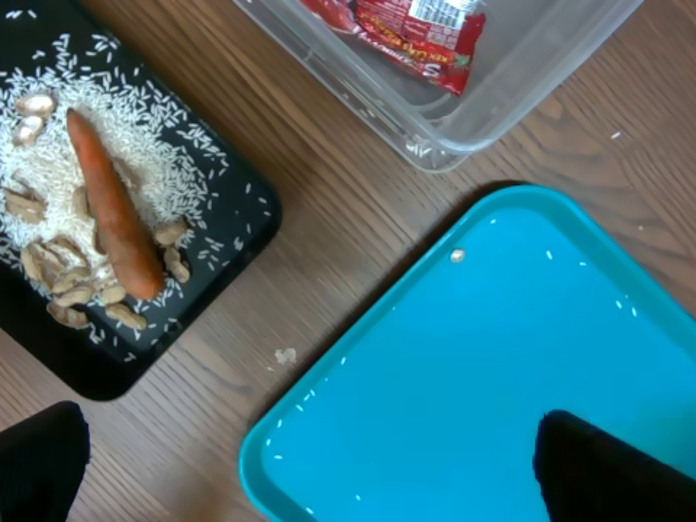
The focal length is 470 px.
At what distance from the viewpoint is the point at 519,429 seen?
346mm

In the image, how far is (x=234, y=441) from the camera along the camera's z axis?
1.130ft

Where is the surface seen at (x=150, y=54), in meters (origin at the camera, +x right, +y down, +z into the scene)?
(-0.129, -0.135, 0.297)

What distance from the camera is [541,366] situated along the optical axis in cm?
33.8

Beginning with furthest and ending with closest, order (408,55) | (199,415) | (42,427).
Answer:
1. (199,415)
2. (408,55)
3. (42,427)

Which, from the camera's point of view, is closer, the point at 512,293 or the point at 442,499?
the point at 512,293

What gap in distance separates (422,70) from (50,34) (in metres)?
0.238

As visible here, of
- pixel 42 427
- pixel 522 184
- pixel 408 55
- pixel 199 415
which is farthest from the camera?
pixel 199 415

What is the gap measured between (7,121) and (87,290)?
12.4 centimetres

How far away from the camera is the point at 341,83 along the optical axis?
0.301m

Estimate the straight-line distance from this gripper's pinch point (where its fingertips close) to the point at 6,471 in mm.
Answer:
52

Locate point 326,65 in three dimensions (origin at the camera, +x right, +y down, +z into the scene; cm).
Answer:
(-1.4, -12.4, 29.9)

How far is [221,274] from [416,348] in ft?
0.477

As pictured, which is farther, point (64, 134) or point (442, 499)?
point (442, 499)

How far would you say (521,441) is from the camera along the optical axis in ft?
1.140

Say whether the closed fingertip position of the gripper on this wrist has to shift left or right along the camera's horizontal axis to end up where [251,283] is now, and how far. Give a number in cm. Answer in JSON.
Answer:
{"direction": "left", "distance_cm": 6.0}

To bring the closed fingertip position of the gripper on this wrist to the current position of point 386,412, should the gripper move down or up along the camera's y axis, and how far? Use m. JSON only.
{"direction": "down", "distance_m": 0.075}

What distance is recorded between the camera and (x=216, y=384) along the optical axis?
1.104ft

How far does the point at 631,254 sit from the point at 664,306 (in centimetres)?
4.0

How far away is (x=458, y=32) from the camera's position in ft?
0.912

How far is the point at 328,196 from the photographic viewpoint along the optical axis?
0.316 metres

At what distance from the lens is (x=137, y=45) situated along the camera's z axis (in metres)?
0.295

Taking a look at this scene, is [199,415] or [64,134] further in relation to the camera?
[199,415]

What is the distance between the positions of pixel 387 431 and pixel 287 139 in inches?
8.55

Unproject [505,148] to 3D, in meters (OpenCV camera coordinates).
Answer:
(0.102, -0.073, 0.314)

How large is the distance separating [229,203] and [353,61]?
120mm

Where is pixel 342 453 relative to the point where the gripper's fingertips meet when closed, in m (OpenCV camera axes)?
(0.004, 0.107, 0.251)
